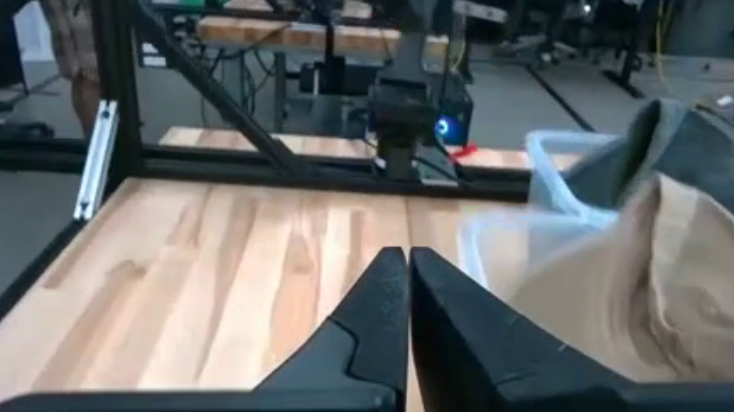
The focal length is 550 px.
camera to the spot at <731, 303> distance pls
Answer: 38.6 centimetres
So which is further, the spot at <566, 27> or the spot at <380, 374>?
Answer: The spot at <566, 27>
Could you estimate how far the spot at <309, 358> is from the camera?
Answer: 6.6 centimetres
